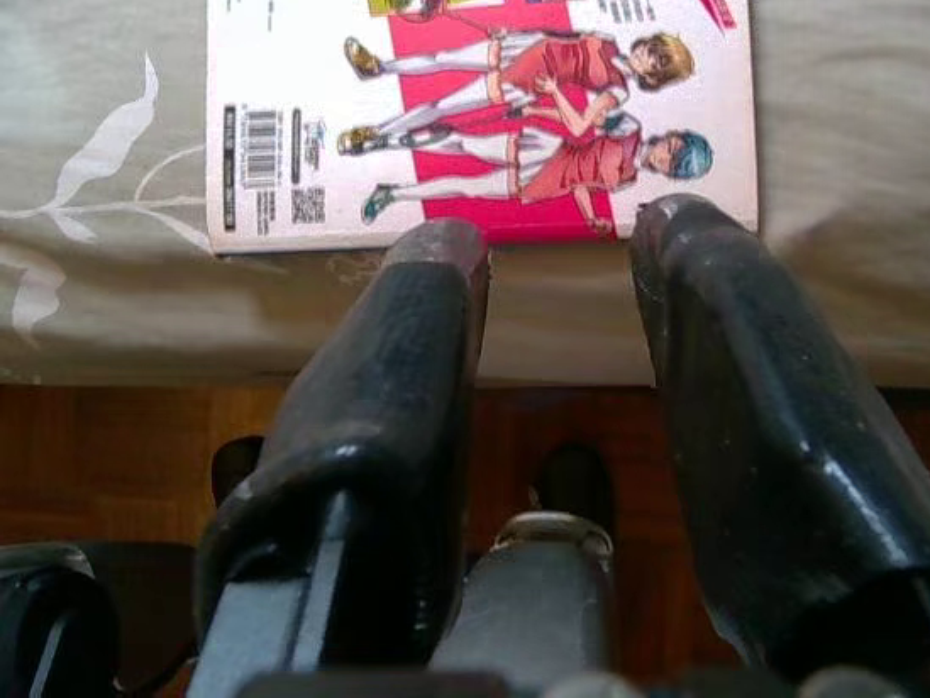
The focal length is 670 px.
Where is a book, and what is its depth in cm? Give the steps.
Location: (510, 58)
Edge pixels: (210, 70), (750, 53)
Apparent size = √((750 - 210)² + (70 - 53)²) = 540 px
True size ≈ 21.6 cm
Distance = focal length × true size / apparent size = 670 × 21.6 / 540 = 26.8 cm
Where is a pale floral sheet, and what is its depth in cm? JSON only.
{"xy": [908, 55], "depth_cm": 24.8}
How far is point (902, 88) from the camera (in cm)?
24.8
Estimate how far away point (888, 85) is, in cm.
24.8
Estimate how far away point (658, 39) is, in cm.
25.6
